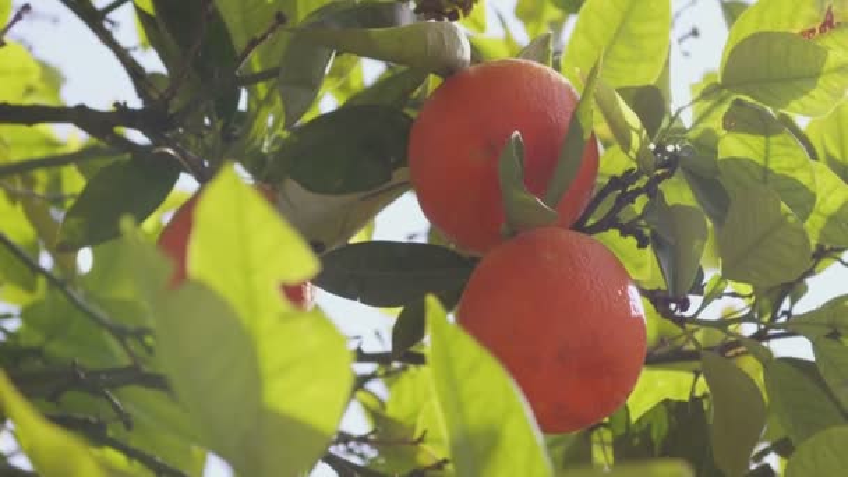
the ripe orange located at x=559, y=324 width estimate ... 72 millimeters.
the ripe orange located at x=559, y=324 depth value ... 719 millimeters.
